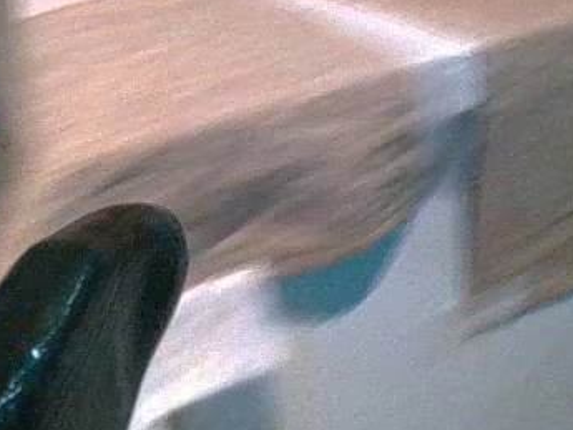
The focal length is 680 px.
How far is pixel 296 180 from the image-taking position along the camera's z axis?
1.121 ft

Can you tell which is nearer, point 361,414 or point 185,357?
point 185,357

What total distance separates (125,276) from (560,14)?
366 millimetres

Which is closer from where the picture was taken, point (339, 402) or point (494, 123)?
point (494, 123)

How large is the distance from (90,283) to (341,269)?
0.335 meters

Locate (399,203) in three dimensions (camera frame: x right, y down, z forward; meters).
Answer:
(0.065, -0.007, 0.385)

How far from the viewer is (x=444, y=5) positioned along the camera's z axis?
1.375ft

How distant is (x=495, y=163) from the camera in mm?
399

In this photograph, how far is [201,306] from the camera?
34.9 cm

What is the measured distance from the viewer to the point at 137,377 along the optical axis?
9.0 cm

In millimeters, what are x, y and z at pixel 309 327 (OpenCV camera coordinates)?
(14, 69, 416)

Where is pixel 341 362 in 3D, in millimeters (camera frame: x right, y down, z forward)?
(36, 96, 443)

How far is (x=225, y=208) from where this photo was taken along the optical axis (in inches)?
13.07

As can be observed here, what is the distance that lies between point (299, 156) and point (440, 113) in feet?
0.283

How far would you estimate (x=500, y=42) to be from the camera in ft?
1.171

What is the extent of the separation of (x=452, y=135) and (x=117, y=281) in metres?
0.321

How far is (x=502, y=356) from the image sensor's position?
1.671 feet

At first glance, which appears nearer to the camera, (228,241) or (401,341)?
(228,241)

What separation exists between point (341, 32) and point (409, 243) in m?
0.136

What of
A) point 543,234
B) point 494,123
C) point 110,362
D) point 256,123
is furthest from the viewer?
point 543,234

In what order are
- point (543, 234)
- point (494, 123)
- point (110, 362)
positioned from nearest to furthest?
point (110, 362), point (494, 123), point (543, 234)

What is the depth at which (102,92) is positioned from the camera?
0.346m
